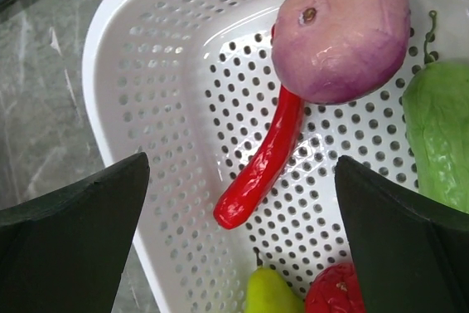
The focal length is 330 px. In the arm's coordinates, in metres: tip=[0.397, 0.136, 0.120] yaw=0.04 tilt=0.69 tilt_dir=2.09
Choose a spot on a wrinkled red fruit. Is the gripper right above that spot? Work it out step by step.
Wrinkled red fruit: pixel (333, 300)
Going straight down, the gripper lands at: (286, 119)
Offset right in the picture ~ 0.043 m
Offset up in the picture ~ -0.113 m
Picture right, in the arm's axes = (cos(yaw), sin(yaw)) = (cos(0.04), sin(0.04)) = (0.999, 0.040)
Picture up, in the arm's axes = (-sin(yaw), cos(yaw)) = (-0.040, 0.999)
Move = offset right * picture right + offset up * picture up = 0.043 * (0.999, 0.040) + (-0.113) * (-0.040, 0.999) = (0.047, -0.111) m
Goal = tip + move = (0.397, 0.136) + (0.047, -0.111) = (0.444, 0.025) m
Length of the move = sqrt(0.047**2 + (-0.111)**2) = 0.121 m
Lined up (within 0.02 m)? 0.121 >= 0.02, so no
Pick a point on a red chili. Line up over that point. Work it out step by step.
Red chili: pixel (253, 183)
Going straight down, the gripper lands at: (286, 119)
Offset right in the picture ~ -0.022 m
Offset up in the picture ~ -0.048 m
Picture right, in the arm's axes = (cos(yaw), sin(yaw)) = (cos(0.04), sin(0.04)) = (0.999, 0.040)
Picture up, in the arm's axes = (-sin(yaw), cos(yaw)) = (-0.040, 0.999)
Move = offset right * picture right + offset up * picture up = -0.022 * (0.999, 0.040) + (-0.048) * (-0.040, 0.999) = (-0.020, -0.049) m
Goal = tip + move = (0.397, 0.136) + (-0.020, -0.049) = (0.377, 0.087) m
Length of the move = sqrt((-0.020)**2 + (-0.049)**2) = 0.053 m
Already lined up (within 0.02 m)? 0.053 >= 0.02, so no
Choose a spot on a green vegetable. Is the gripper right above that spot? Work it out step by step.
Green vegetable: pixel (453, 119)
Going straight down, the gripper lands at: (286, 119)
Offset right in the picture ~ 0.095 m
Offset up in the picture ~ 0.014 m
Picture right, in the arm's axes = (cos(yaw), sin(yaw)) = (cos(0.04), sin(0.04)) = (0.999, 0.040)
Picture up, in the arm's axes = (-sin(yaw), cos(yaw)) = (-0.040, 0.999)
Move = offset right * picture right + offset up * picture up = 0.095 * (0.999, 0.040) + 0.014 * (-0.040, 0.999) = (0.094, 0.018) m
Goal = tip + move = (0.397, 0.136) + (0.094, 0.018) = (0.491, 0.154) m
Length of the move = sqrt(0.094**2 + 0.018**2) = 0.096 m
Lined up (within 0.02 m)? 0.096 >= 0.02, so no
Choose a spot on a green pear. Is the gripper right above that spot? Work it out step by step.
Green pear: pixel (273, 302)
Going straight down, the gripper lands at: (286, 119)
Offset right in the picture ~ -0.004 m
Offset up in the picture ~ -0.144 m
Picture right, in the arm's axes = (cos(yaw), sin(yaw)) = (cos(0.04), sin(0.04)) = (0.999, 0.040)
Picture up, in the arm's axes = (-sin(yaw), cos(yaw)) = (-0.040, 0.999)
Move = offset right * picture right + offset up * picture up = -0.004 * (0.999, 0.040) + (-0.144) * (-0.040, 0.999) = (0.002, -0.144) m
Goal = tip + move = (0.397, 0.136) + (0.002, -0.144) = (0.399, -0.008) m
Length of the move = sqrt(0.002**2 + (-0.144)**2) = 0.144 m
Lined up (within 0.02 m)? 0.144 >= 0.02, so no
